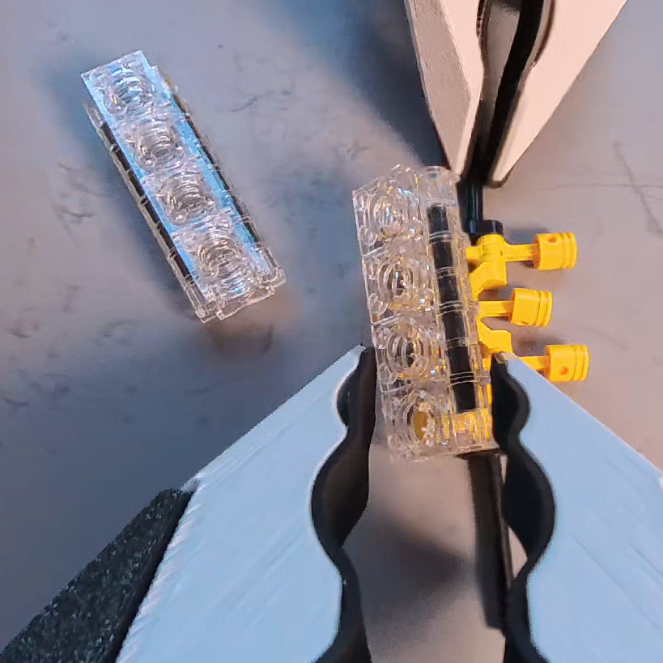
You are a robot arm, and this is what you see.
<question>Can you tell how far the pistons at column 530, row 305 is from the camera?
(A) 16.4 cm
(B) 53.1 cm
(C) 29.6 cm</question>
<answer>(A) 16.4 cm</answer>
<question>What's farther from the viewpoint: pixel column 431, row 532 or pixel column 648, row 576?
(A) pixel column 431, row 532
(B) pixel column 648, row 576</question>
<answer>(A) pixel column 431, row 532</answer>
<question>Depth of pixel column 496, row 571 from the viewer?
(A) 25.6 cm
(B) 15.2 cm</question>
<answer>(B) 15.2 cm</answer>
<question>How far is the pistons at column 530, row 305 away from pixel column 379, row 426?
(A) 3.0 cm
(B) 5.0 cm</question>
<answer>(B) 5.0 cm</answer>
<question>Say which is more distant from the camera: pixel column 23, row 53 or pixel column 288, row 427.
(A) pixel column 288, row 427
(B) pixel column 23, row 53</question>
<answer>(B) pixel column 23, row 53</answer>
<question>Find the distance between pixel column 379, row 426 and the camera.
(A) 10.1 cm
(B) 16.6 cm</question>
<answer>(B) 16.6 cm</answer>
